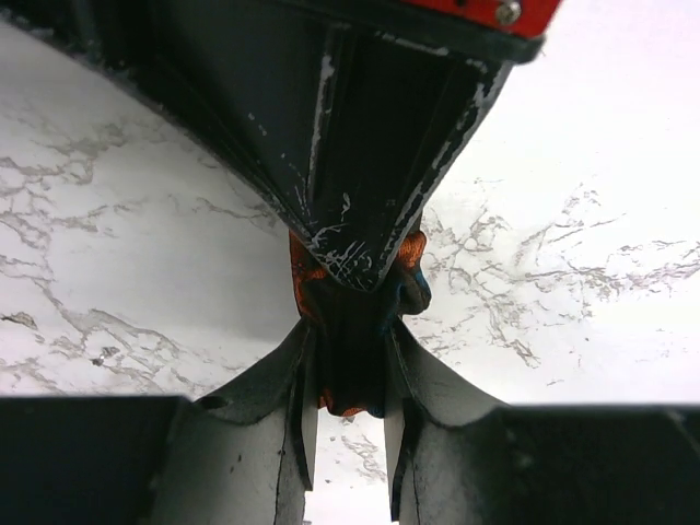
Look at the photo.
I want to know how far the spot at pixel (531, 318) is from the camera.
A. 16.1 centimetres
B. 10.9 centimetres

A

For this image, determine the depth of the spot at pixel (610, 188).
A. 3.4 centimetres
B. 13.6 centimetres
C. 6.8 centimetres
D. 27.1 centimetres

B

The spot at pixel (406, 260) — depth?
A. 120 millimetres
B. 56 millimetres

A

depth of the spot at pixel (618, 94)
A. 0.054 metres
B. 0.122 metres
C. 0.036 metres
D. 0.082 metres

B

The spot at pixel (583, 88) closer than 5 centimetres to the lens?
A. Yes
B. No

B

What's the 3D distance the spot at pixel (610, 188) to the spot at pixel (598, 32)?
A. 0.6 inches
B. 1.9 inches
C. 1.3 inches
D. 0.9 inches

B

